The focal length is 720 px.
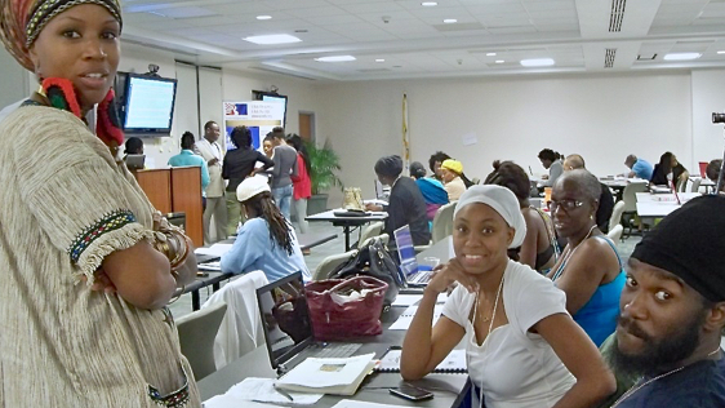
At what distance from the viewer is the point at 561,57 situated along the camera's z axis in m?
13.3

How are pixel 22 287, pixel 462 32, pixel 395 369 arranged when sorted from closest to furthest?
1. pixel 22 287
2. pixel 395 369
3. pixel 462 32

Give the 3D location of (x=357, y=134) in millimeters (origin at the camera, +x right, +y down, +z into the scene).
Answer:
(-108, -1665, 17383)

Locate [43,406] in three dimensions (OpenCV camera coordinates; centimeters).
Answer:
(-48, 30, 108)

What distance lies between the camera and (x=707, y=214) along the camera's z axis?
47.5 inches

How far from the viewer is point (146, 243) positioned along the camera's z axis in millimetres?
1062

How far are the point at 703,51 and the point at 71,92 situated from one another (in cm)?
1365

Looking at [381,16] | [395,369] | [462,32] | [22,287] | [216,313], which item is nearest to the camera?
[22,287]

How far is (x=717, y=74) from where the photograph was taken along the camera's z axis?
49.3ft

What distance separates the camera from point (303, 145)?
14.5m

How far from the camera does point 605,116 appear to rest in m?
15.9

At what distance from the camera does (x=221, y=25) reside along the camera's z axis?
9106 millimetres

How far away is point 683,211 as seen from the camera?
1254 mm

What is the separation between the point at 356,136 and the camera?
17.4 meters

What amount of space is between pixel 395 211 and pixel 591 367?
4.46 m

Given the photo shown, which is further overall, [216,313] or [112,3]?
[216,313]

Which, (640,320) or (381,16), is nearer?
(640,320)

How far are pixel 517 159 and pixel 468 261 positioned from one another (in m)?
14.6

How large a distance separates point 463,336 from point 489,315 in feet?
0.57

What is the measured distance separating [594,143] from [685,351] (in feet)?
50.9

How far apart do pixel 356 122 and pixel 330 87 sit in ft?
3.48

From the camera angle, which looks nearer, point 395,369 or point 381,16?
point 395,369

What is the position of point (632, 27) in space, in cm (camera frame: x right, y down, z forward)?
(368, -240, 977)
